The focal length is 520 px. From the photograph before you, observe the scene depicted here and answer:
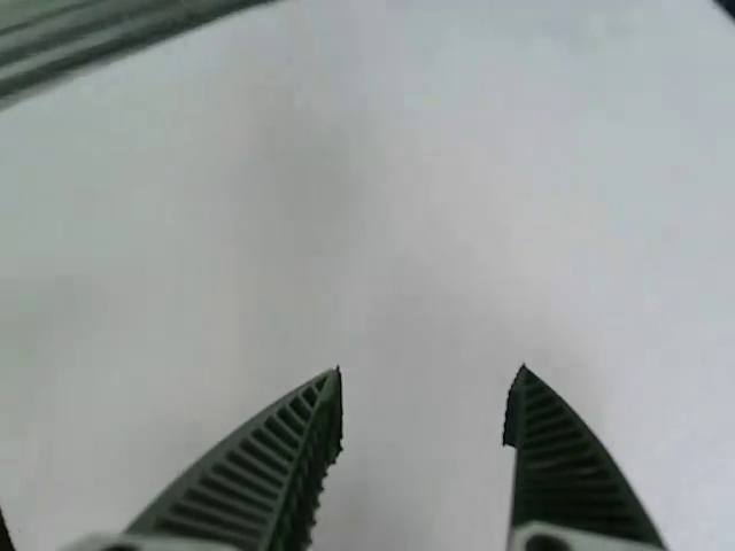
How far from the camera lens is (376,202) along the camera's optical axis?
0.34 m

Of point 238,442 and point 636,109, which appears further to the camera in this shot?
point 636,109

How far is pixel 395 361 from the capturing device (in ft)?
0.99

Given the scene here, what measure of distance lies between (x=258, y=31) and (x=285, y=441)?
347 mm

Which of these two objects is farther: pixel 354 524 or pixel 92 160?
pixel 92 160

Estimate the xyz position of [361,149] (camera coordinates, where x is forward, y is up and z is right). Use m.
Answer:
(0.347, 0.085, -0.005)

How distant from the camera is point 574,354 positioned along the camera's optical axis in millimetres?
310

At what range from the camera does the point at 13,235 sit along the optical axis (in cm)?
31.4

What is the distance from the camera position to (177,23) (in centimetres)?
37.0

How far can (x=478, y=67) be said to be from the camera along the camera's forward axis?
375 millimetres

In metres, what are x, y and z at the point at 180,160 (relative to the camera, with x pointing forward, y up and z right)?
(0.337, 0.076, -0.122)

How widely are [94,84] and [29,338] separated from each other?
17.4cm

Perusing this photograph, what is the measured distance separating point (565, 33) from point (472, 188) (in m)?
0.15

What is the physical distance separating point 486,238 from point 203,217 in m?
0.18

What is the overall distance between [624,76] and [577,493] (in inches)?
14.86

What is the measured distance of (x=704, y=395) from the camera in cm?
30.7

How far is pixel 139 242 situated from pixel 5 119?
129 millimetres

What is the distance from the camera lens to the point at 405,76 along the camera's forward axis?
1.211 ft

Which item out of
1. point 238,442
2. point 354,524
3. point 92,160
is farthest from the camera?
point 92,160

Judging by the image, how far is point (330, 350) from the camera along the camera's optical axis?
0.30 meters

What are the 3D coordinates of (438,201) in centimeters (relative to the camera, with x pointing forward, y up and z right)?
(33.8, 5.0, 4.6)

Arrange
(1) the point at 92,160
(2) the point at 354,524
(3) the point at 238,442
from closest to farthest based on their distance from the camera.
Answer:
(3) the point at 238,442
(2) the point at 354,524
(1) the point at 92,160
